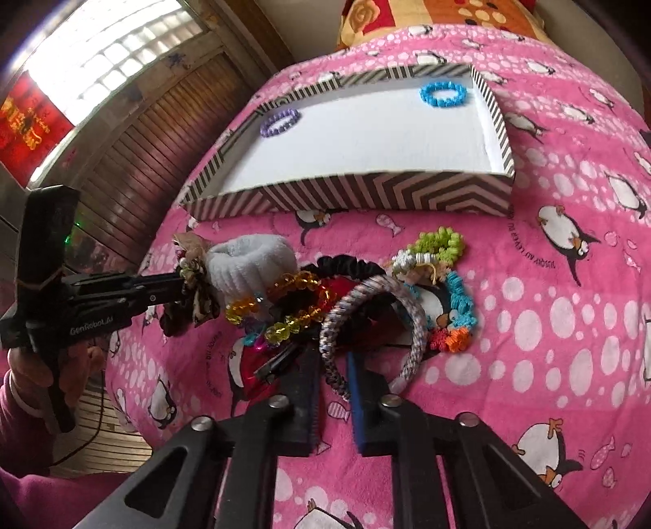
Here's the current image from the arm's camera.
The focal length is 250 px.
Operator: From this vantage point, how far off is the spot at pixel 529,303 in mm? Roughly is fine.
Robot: ~104 mm
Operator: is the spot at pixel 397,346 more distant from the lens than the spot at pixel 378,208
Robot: No
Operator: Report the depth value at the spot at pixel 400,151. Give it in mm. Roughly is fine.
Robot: ~188 mm
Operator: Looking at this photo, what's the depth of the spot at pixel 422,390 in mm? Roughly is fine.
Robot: ~112 mm
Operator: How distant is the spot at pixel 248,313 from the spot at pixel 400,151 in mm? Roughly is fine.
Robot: ~178 mm
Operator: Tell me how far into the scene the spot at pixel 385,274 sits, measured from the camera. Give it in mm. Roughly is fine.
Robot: ~140 mm
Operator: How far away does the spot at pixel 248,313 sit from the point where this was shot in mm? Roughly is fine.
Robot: ~145 mm
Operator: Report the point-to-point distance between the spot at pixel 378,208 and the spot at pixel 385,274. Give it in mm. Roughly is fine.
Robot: ~58 mm
